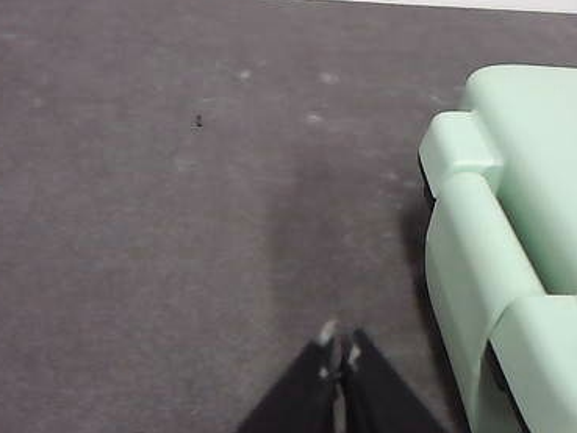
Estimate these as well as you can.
> At which pixel can you see the dark grey table, and how far away, in m?
(64, 202), 0.375 m
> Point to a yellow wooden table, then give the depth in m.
no yellow wooden table in this image
